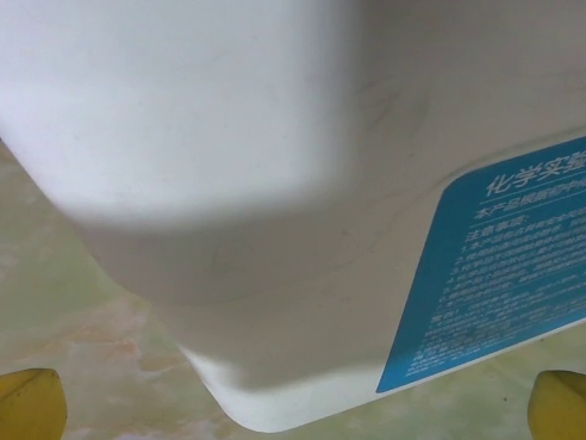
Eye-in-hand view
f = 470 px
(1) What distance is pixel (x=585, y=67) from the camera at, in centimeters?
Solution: 6.4 centimeters
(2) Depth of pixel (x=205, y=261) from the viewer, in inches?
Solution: 2.8 inches
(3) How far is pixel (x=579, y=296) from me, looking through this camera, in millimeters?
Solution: 138 millimeters
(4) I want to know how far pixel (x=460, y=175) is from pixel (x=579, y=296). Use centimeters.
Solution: 9.3 centimeters
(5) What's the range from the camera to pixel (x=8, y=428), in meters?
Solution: 0.077 meters
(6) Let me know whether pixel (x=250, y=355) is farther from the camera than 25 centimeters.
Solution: No
